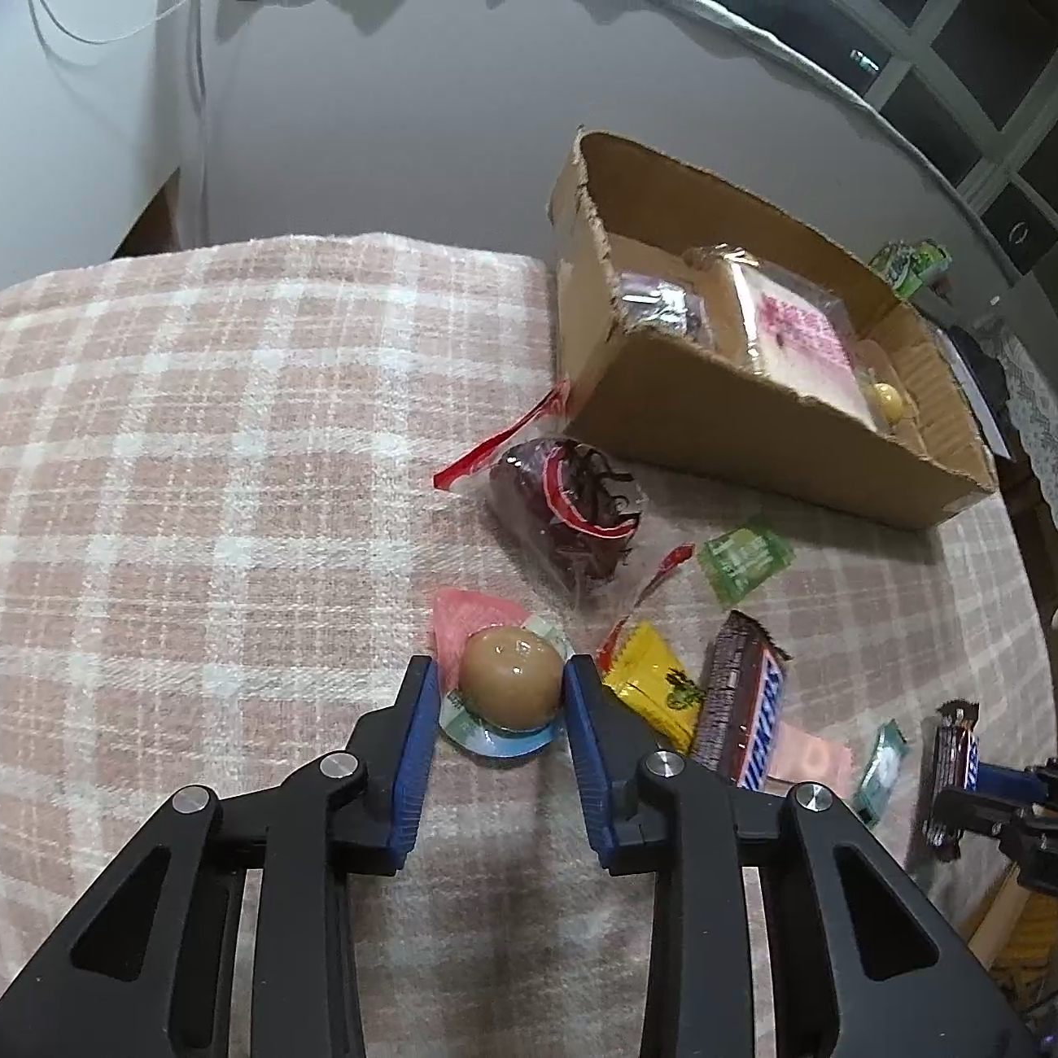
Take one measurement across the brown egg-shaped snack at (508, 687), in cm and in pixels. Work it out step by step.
Actual size ≈ 2.7 cm
Edges: (504, 728), (516, 626)
Size in the image = √((516 - 504)² + (728 - 626)²) = 103 px
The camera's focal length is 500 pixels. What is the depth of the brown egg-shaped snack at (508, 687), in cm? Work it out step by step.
Distance = focal length · actual size / size in the image = 500 · 2.7 / 103 = 13.1 cm
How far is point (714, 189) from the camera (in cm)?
21.1
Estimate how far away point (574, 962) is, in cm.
10.9
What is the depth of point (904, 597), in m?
0.206
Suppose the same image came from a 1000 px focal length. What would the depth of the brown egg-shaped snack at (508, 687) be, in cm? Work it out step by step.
Distance = focal length · actual size / size in the image = 1000 · 2.7 / 103 = 26.2 cm
